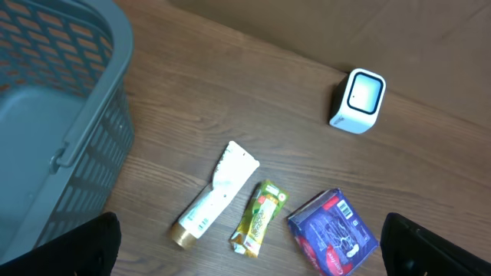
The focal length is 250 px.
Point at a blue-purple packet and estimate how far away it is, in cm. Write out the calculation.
Location: (334, 238)
Edge pixels: (305, 255), (358, 216)
Apparent size = √((358 - 305)² + (255 - 216)²) = 66 px
Actual size ≈ 12.6 cm
Depth = focal length · actual size / apparent size = 250 · 12.6 / 66 = 47.7 cm
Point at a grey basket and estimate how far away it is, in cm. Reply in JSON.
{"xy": [67, 133], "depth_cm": 20.7}
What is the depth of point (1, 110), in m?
0.427
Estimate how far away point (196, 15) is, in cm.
60.5
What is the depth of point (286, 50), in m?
0.629
